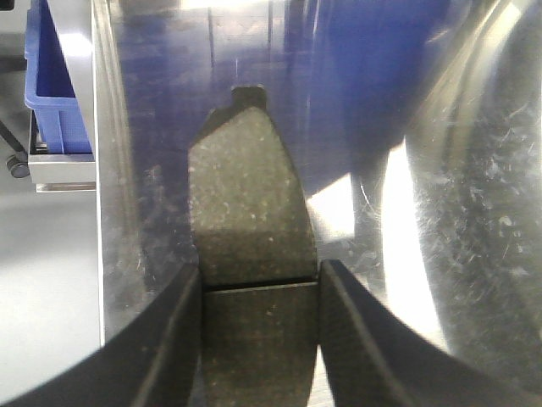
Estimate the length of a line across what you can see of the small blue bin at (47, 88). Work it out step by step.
Actual size ≈ 24.6 cm
Endpoints: (27, 22), (67, 153)
Size in the image = √((67 - 27)² + (153 - 22)²) = 137 px
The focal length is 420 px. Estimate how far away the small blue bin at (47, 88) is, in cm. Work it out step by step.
Distance = focal length × actual size / size in the image = 420 × 24.6 / 137 = 75.4 cm
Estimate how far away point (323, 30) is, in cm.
46.6
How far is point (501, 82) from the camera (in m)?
0.466
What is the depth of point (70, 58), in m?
0.529
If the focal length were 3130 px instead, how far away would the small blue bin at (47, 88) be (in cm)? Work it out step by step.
Distance = focal length × actual size / size in the image = 3130 × 24.6 / 137 = 562.0 cm
